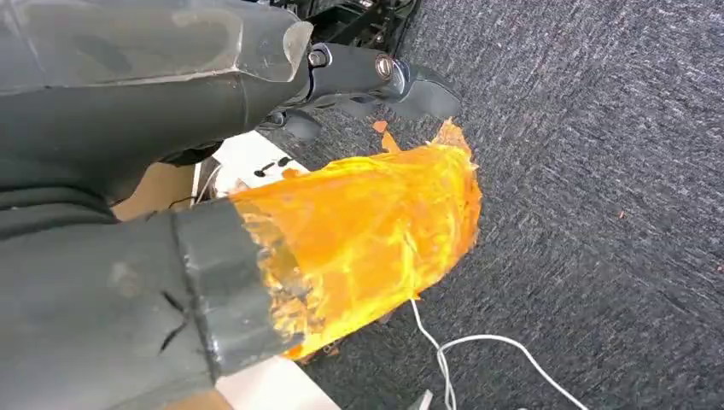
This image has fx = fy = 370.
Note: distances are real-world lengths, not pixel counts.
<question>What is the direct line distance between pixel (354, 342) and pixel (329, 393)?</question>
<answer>21.6 cm</answer>
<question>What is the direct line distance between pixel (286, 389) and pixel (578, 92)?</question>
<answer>96.2 cm</answer>
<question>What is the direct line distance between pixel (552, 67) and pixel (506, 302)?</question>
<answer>40.1 cm</answer>
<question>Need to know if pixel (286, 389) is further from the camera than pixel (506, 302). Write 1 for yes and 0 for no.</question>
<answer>1</answer>
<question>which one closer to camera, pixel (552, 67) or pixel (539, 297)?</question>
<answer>pixel (552, 67)</answer>
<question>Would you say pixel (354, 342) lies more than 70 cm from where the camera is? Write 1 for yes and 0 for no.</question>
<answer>1</answer>
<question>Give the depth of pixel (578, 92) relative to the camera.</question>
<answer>52.0 cm</answer>
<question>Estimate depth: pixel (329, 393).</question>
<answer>97.8 cm</answer>
